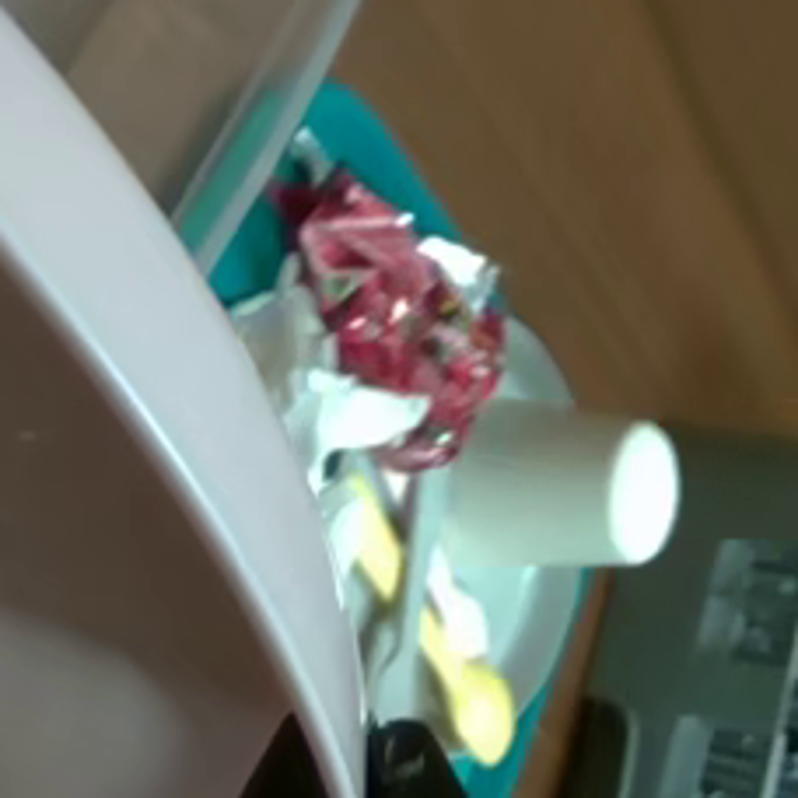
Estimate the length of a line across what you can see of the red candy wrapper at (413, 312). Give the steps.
Actual size ≈ 9.8 cm
Edges: (363, 187), (464, 436)
Size in pixels = √((464 - 363)² + (436 - 187)²) = 269 px
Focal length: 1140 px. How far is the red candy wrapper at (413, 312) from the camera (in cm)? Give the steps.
Depth = focal length × actual size / size in pixels = 1140 × 9.8 / 269 = 41.5 cm
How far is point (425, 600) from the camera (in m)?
0.466
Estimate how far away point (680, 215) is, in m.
0.677
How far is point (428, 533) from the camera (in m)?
0.454
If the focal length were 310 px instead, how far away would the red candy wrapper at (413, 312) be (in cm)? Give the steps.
Depth = focal length × actual size / size in pixels = 310 × 9.8 / 269 = 11.3 cm
